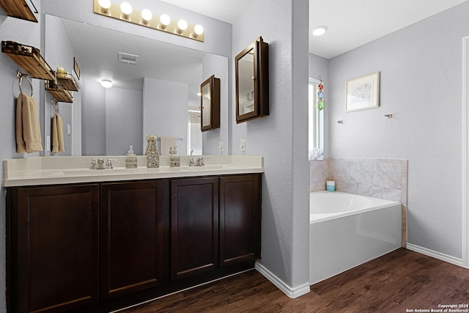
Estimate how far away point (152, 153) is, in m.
1.99
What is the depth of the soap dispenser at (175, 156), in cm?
205.1
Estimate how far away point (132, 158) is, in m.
1.89
